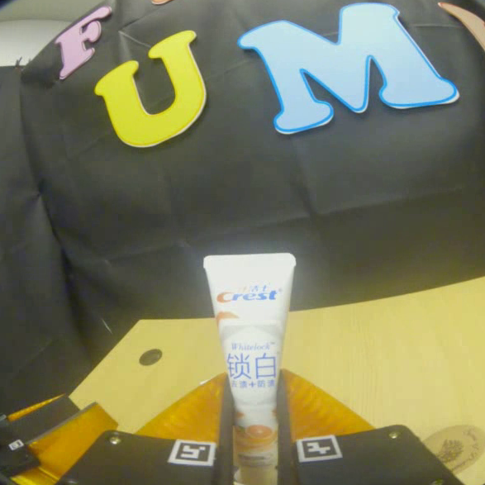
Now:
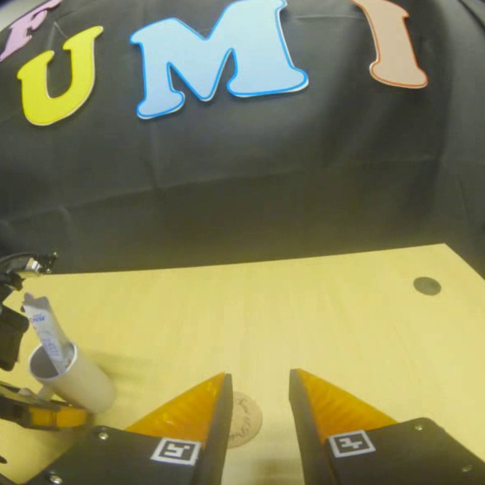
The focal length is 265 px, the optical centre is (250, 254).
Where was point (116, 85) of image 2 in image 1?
[235, 97]
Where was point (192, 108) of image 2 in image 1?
[343, 121]
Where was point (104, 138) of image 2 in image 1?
[236, 158]
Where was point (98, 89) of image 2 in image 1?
[213, 102]
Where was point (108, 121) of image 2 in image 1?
[235, 138]
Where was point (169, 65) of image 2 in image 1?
[304, 72]
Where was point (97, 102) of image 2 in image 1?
[214, 118]
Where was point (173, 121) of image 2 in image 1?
[323, 136]
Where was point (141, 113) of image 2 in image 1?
[281, 127]
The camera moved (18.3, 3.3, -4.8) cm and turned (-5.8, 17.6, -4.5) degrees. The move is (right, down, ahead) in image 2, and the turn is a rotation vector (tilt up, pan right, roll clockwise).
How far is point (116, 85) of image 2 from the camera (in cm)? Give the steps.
Same point in image 1: (235, 97)
Lens distortion: too large to triangulate
Depth by eye ≈ 42.8 cm
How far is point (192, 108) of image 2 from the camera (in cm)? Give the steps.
Same point in image 1: (343, 121)
Lens distortion: too large to triangulate
Depth by eye ≈ 45.2 cm
